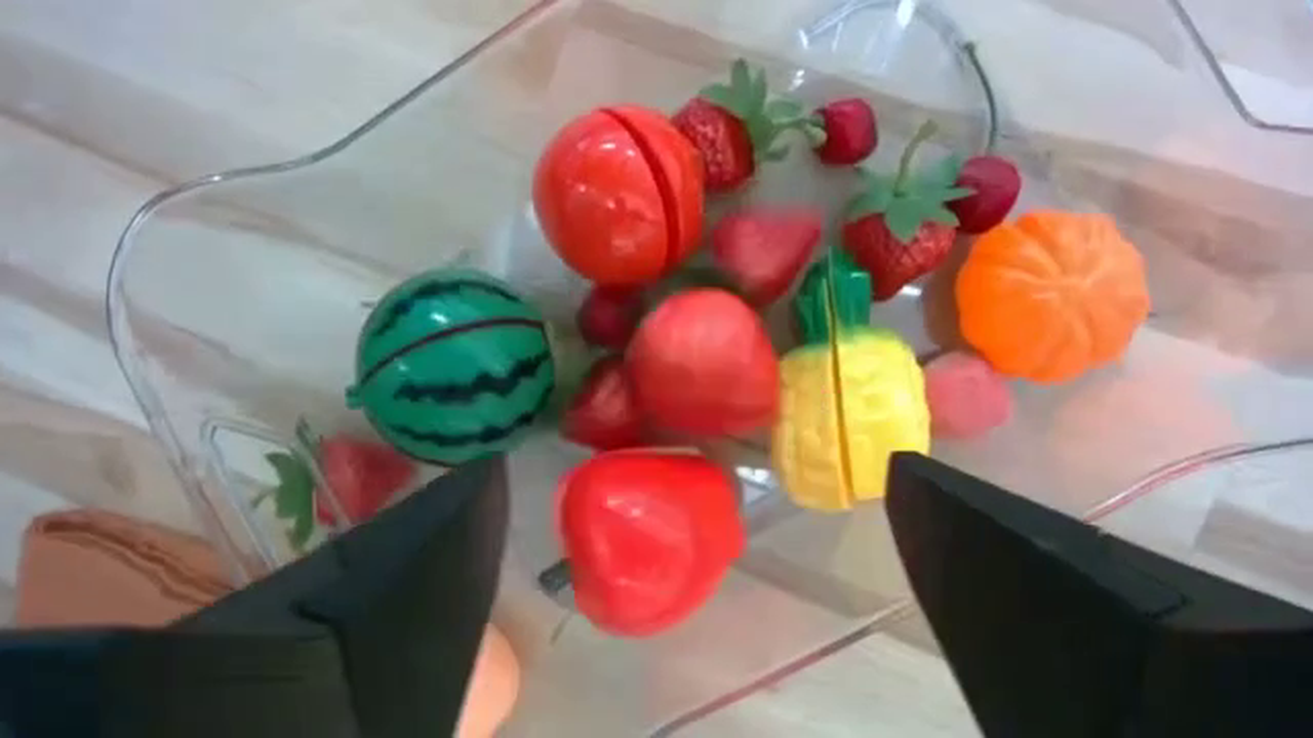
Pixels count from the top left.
The red tomato at (622, 195), compared to the tupperware, appears on the right side in the image.
Moving the yellow pineapple over to the striped watermelon requires a horizontal shift in the frame to the left.
For the yellow pineapple at (850, 411) to end up where the orange at (1053, 292) is, the camera-frame move is 5.8 cm right, 3.4 cm up and 0.2 cm back.
The vertical direction in the picture that takes the yellow pineapple to the tupperware is up.
